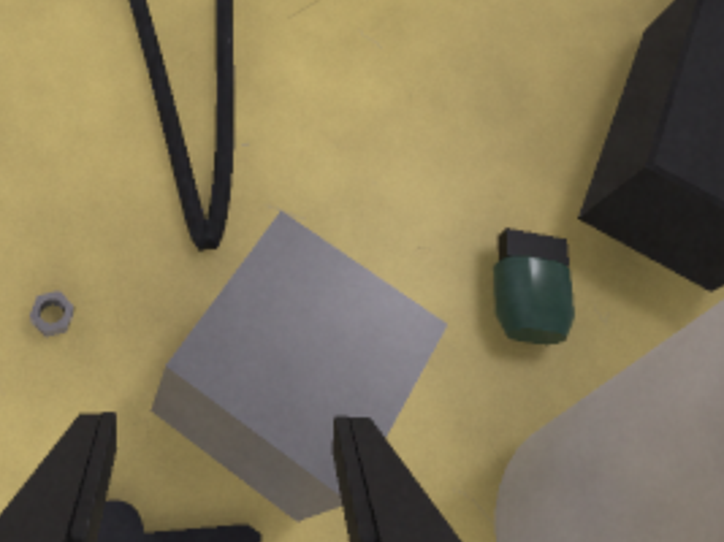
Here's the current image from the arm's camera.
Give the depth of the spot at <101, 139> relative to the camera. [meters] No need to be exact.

0.21m

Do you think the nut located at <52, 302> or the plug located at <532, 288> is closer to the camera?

the nut

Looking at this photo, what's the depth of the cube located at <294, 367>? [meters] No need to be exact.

0.16m

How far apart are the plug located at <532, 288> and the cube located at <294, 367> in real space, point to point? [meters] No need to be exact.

0.08m

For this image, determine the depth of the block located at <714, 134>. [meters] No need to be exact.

0.23m

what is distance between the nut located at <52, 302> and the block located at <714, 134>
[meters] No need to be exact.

0.19m

